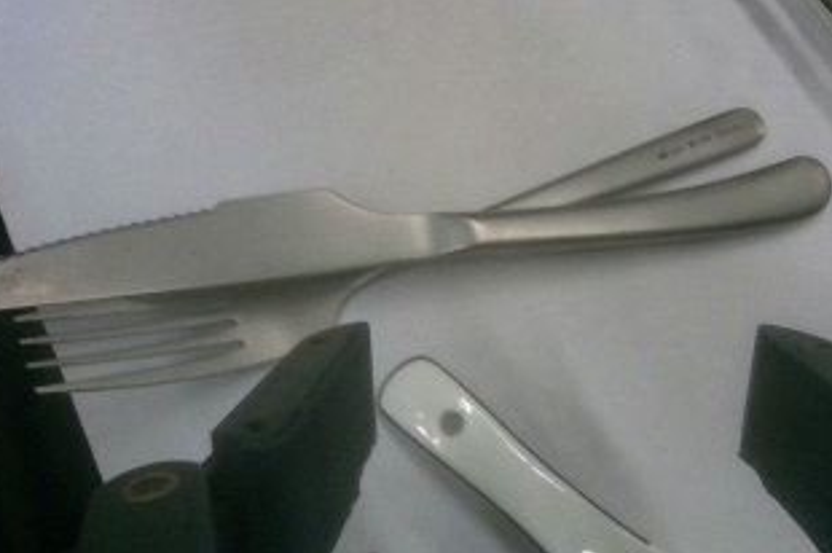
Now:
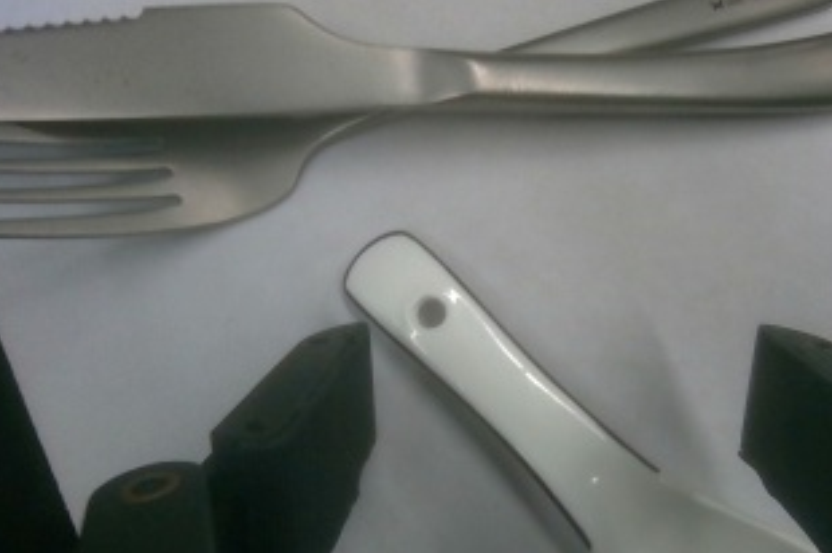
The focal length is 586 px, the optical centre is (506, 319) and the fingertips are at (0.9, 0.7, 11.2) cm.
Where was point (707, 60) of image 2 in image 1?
[656, 201]
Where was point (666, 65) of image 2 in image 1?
[625, 208]
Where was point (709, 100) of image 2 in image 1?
[663, 231]
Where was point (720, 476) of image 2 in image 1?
[703, 543]
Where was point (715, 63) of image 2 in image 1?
[663, 202]
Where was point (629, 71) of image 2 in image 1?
[596, 215]
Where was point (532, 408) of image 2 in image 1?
[538, 495]
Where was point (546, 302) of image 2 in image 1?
[544, 406]
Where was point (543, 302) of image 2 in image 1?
[542, 406]
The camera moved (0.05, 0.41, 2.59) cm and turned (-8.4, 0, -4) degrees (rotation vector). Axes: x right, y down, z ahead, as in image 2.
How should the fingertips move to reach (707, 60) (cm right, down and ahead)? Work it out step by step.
Match in image 1: (656, 201)
Lens distortion: small
Corrected for the turn = (656, 201) rotated by (8.4, 0, 4) degrees = (673, 120)
Shift in y = 120 - 60 = 60 px
Pixels from centre = 120 - 319 = -199 px
Depth = (focal length * move down - pixels from centre * move ahead) / shift = (586 * 0.41 - (-199) * 2.59) / 60 = (240.26 - (-515.41)) / 60 = 755.67 / 60 = 12.6 cm
Right of the camera = (x - centre x) * depth / focal length = (707 - 506) * 12.6 / 586 = 4.3 cm
Down from the camera = (y - centre y) * depth / focal length = (60 - 319) * 12.6 / 586 = -5.6 cm
From the fingertips = (right, down, depth) - fingertips = (4.3, -5.6, 12.6) - (0.9, 0.7, 11.2) = (3.4, -6.3, 1.4) cm
Would closing now pinch that exact spot? no
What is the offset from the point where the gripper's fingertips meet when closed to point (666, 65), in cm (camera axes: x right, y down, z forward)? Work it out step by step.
Match in image 1: (625, 208)
Lens distortion: small
Corrected for the turn = (625, 208) rotated by (8.4, 0, 4) degrees = (640, 125)
Shift in y = 125 - 65 = 60 px
Pixels from centre = 125 - 319 = -194 px
Depth = (focal length * move down - pixels from centre * move ahead) / shift = (586 * 0.41 - (-194) * 2.59) / 60 = (240.26 - (-502.46)) / 60 = 742.72 / 60 = 12.4 cm
Right of the camera = (x - centre x) * depth / focal length = (666 - 506) * 12.4 / 586 = 3.4 cm
Down from the camera = (y - centre y) * depth / focal length = (65 - 319) * 12.4 / 586 = -5.4 cm
From the fingertips = (right, down, depth) - fingertips = (3.4, -5.4, 12.4) - (0.9, 0.7, 11.2) = (2.5, -6.1, 1.2) cm
Would closing now pinch that exact spot? no
